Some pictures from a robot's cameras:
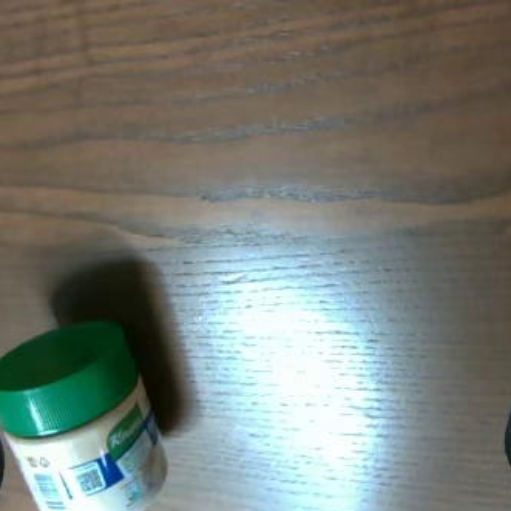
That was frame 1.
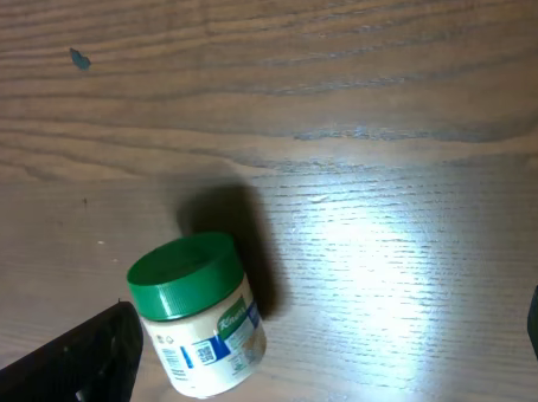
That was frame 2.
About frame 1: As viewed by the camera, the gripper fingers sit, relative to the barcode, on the right.
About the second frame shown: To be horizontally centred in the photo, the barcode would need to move right.
